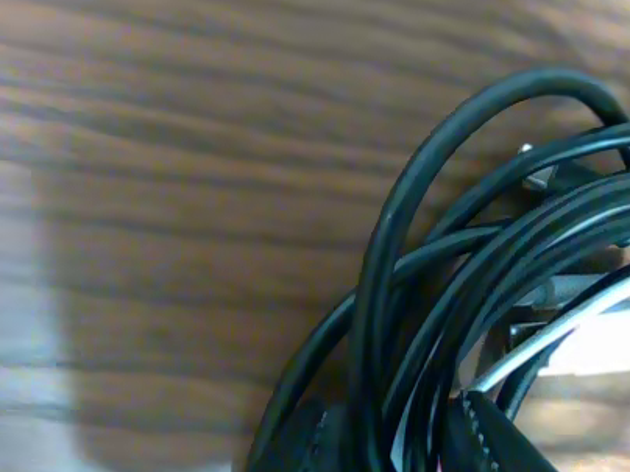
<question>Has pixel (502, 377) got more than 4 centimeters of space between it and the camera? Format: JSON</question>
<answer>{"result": true}</answer>
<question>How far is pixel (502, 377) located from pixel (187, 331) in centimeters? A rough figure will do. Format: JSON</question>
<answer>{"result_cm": 6}</answer>
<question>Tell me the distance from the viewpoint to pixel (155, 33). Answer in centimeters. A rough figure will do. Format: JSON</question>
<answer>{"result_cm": 8}</answer>
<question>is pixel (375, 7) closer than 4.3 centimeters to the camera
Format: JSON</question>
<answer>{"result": false}</answer>
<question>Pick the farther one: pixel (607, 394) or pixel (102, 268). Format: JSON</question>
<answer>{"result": "pixel (607, 394)"}</answer>
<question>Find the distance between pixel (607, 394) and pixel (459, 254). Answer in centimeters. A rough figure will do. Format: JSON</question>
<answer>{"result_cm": 6}</answer>
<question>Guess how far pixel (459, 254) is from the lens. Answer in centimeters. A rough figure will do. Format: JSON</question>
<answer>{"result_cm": 9}</answer>
